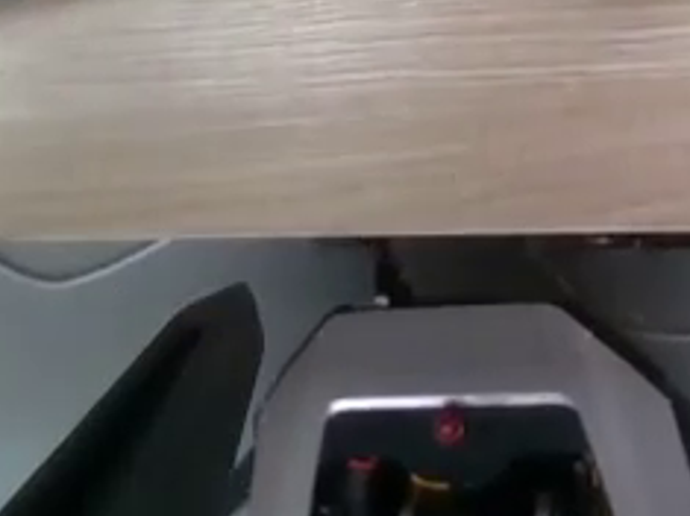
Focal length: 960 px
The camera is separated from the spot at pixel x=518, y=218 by 394 millimeters.
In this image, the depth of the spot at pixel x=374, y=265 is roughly 1166 millimeters.
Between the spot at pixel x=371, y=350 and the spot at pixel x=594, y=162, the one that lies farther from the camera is the spot at pixel x=371, y=350.
